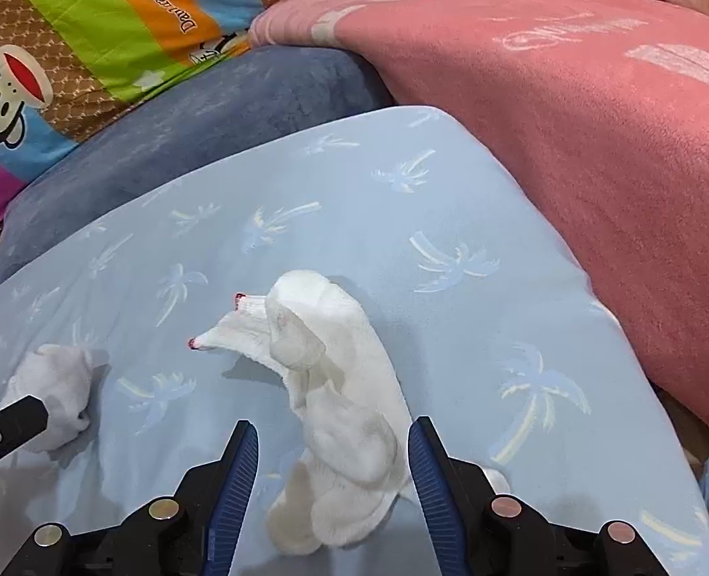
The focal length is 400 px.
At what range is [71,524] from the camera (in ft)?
0.476

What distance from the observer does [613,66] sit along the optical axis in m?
0.238

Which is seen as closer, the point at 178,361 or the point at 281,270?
the point at 178,361

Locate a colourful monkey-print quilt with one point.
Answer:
(23, 25)

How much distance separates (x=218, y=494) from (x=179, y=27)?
2.986ft

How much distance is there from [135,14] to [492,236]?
0.831 metres

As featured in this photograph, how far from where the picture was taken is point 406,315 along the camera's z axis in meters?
0.186

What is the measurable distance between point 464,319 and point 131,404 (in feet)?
0.585

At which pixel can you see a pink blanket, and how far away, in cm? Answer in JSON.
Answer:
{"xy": [622, 157], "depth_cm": 25.0}

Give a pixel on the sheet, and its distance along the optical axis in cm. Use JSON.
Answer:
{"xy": [461, 353], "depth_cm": 16.5}

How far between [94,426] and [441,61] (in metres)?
0.456

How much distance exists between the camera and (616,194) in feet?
0.902

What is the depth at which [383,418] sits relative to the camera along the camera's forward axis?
0.130 m

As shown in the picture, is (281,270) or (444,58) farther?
(444,58)

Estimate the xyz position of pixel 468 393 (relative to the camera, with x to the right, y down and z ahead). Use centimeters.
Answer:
(4.6, 4.1, 15.3)

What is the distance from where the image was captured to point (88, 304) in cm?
26.5

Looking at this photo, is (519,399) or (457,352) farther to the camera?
(457,352)

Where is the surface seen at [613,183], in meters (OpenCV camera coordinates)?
(0.210, -0.091, 0.272)

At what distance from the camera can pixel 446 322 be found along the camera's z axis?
0.178 meters

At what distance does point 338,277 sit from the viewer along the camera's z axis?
212 millimetres
